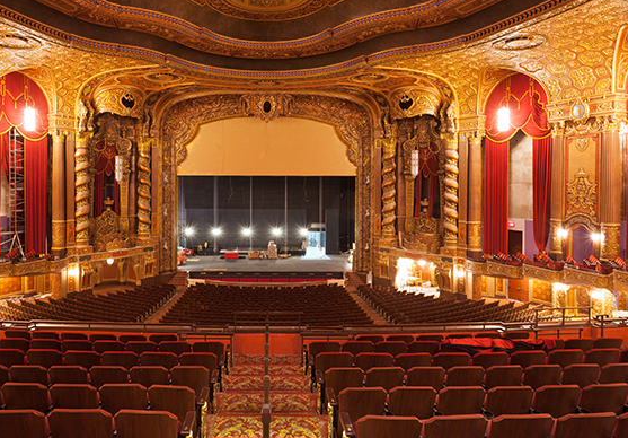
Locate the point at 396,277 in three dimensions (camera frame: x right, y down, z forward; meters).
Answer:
(3.42, 2.45, 18.90)

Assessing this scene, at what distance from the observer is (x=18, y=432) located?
2993 millimetres

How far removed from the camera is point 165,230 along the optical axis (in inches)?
763

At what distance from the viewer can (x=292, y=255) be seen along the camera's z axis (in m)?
25.8

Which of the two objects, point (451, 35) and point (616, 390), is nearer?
point (616, 390)

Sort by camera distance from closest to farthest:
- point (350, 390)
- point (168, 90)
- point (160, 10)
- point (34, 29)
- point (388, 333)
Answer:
point (350, 390), point (388, 333), point (34, 29), point (160, 10), point (168, 90)

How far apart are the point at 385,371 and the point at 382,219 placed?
594 inches

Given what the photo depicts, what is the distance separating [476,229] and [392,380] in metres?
13.1

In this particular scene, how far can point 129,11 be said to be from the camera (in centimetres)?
1133

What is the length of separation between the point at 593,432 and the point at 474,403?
0.87 metres

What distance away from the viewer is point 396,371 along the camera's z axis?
4796 millimetres

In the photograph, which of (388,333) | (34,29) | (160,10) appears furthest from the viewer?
(160,10)

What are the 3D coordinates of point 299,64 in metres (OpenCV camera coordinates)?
(-0.61, -5.87, 15.80)

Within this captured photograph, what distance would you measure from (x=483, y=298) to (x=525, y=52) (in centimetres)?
856

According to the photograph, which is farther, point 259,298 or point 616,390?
point 259,298

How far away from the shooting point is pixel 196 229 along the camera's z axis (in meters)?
25.9

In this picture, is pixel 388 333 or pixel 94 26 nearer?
pixel 388 333

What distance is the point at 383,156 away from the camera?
1946cm

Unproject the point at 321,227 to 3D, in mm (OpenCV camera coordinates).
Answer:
(367, 484, 26797)

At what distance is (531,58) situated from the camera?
515 inches

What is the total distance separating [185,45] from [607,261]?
14.7 meters

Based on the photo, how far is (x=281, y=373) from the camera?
6.63 meters

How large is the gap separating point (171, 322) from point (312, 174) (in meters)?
12.3
